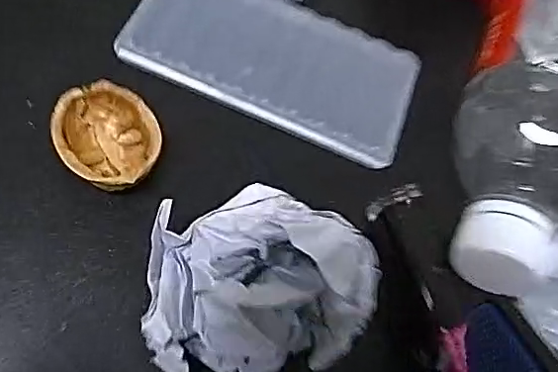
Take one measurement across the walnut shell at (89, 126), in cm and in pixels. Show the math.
Physical size ≈ 3.8 cm
Edges: (53, 108), (157, 160)
Size in the image = √((157 - 53)² + (160 - 108)²) = 116 px
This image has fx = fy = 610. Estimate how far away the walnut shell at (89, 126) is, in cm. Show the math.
Distance from the camera = focal length · physical size / size in the image = 610 · 3.8 / 116 = 20.0 cm
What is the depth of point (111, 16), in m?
0.235
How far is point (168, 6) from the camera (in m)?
0.227
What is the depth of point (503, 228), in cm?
16.5
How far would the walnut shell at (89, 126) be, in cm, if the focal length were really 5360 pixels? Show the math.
Distance from the camera = focal length · physical size / size in the image = 5360 · 3.8 / 116 = 175.6 cm
